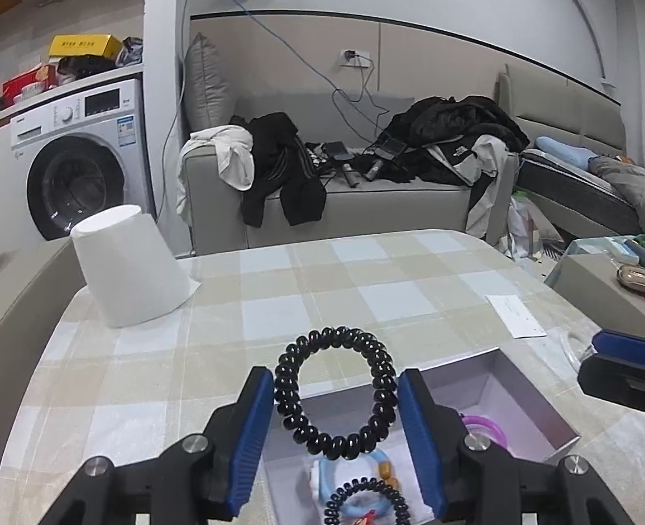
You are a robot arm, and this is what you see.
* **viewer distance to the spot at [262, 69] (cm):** 153.0
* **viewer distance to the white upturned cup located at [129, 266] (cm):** 33.4
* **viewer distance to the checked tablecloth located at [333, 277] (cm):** 45.0
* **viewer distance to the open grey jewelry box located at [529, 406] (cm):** 19.0
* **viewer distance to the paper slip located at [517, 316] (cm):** 36.6
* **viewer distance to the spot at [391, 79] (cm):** 171.4
